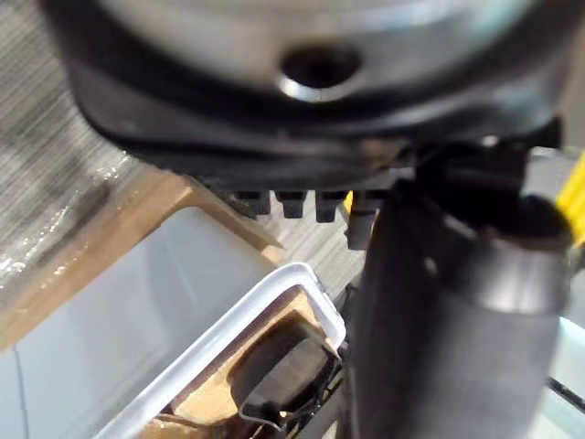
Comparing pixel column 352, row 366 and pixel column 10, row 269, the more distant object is pixel column 10, row 269.
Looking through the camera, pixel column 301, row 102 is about 44 mm away.
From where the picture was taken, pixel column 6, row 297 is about 644 mm away.
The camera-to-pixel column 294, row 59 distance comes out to 41 mm.
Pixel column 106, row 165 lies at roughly 634 mm from the camera.
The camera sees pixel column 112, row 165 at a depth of 637 mm.
